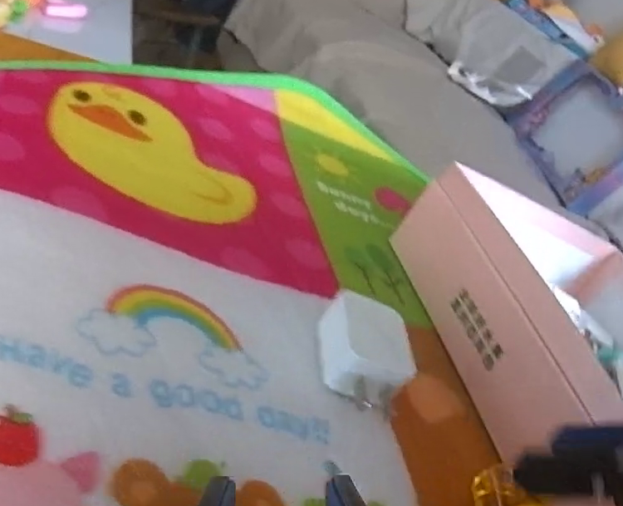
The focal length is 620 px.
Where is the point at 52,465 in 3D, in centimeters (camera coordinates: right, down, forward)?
(-7.2, 5.8, 15.5)

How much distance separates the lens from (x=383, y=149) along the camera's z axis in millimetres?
513

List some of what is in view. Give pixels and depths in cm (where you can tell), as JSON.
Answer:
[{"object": "red label", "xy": [497, 498], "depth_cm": 23.7}, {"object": "grey sofa", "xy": [443, 41]}, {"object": "white plug charger", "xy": [364, 353], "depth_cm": 24.8}, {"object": "open pink box", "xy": [493, 282], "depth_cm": 31.1}]

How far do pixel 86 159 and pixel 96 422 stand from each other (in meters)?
0.150

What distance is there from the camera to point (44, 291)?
203 mm

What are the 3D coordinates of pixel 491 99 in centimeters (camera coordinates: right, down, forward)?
(45.7, -40.0, 151.1)

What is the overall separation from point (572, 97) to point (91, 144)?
142.5 centimetres

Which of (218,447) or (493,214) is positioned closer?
(218,447)

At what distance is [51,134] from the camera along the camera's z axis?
0.283m

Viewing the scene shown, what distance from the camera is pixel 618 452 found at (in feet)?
0.541

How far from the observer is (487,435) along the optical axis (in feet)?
0.937

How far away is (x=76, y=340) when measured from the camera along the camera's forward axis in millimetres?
196

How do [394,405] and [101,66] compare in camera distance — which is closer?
[394,405]

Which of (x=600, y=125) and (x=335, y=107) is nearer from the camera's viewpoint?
(x=335, y=107)

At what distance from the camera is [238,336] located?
246 millimetres

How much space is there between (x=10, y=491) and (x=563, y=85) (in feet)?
5.298

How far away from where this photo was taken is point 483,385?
29.8 cm

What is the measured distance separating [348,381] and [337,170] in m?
0.222
